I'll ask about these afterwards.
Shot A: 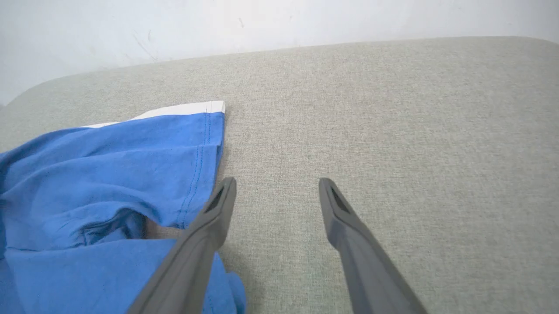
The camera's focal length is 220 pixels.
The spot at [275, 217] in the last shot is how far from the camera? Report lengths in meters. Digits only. 0.179
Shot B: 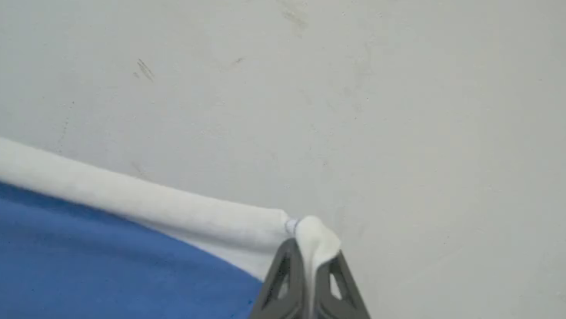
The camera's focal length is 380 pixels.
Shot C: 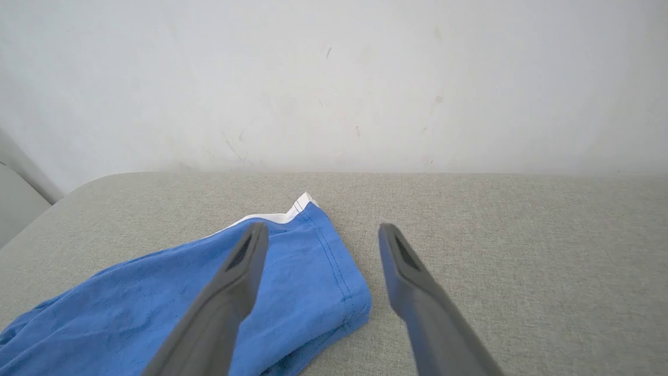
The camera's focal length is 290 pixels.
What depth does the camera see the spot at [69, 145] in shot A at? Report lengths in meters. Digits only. 0.226
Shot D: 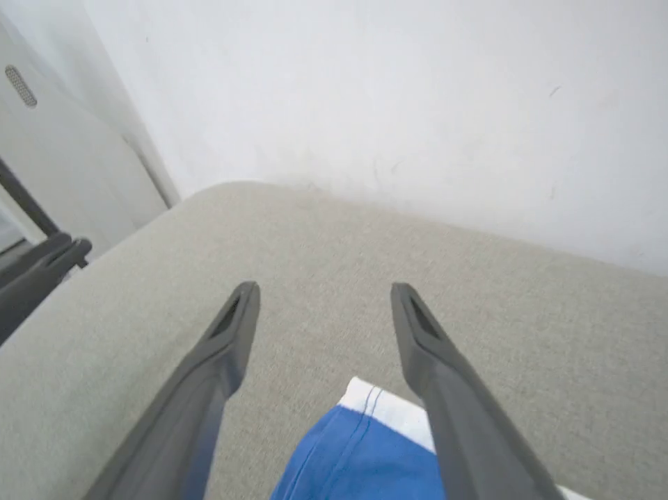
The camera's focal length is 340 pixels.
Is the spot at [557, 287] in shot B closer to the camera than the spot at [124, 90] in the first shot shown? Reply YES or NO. YES
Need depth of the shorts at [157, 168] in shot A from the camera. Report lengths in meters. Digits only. 0.205
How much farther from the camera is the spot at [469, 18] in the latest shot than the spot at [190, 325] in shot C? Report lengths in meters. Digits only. 0.331
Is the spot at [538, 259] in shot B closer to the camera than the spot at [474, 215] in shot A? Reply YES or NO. NO
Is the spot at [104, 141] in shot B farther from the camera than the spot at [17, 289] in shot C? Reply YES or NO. NO
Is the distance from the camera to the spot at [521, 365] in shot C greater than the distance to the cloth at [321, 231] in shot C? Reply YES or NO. NO
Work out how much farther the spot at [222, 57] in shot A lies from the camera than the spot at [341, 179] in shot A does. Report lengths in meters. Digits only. 0.179
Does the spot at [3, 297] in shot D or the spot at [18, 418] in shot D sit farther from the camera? spot at [18, 418] in shot D
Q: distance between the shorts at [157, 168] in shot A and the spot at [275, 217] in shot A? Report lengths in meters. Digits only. 0.124
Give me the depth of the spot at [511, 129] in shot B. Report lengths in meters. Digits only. 0.199
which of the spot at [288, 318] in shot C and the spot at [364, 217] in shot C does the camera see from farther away spot at [364, 217] in shot C
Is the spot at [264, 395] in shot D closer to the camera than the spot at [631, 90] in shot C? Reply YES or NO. YES
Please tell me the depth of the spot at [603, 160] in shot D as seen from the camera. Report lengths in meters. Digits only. 0.398
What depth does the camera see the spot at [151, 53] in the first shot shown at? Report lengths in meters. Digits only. 0.531
